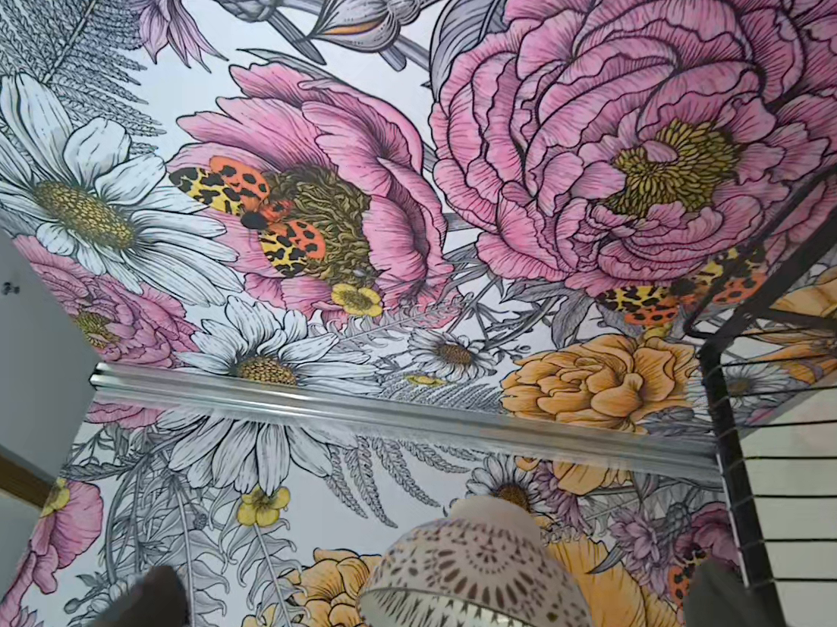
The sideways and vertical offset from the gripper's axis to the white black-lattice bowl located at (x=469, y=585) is 1.7 centimeters to the right and 9.5 centimeters down.
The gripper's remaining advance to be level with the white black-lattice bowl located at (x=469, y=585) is 7.0 centimeters.
